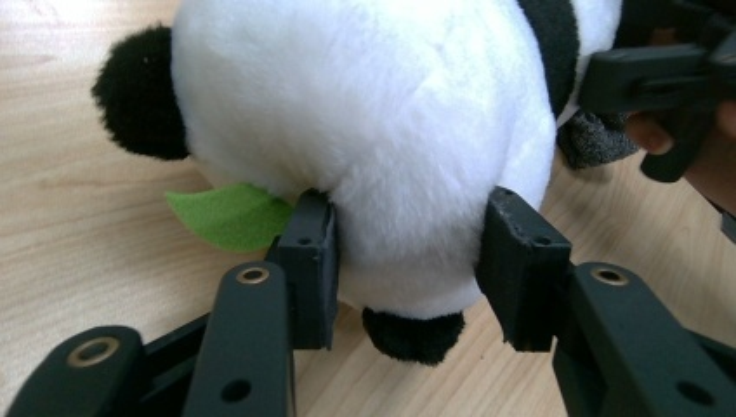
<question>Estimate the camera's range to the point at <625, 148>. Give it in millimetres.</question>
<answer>Roughly 305 mm.</answer>
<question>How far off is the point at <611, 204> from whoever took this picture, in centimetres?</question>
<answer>30.9 cm or so.</answer>
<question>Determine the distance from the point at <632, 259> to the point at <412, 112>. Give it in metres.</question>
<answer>Roughly 0.271 m.</answer>
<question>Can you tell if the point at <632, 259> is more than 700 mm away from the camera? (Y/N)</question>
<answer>N.</answer>
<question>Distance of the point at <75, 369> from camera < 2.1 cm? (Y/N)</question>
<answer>N.</answer>
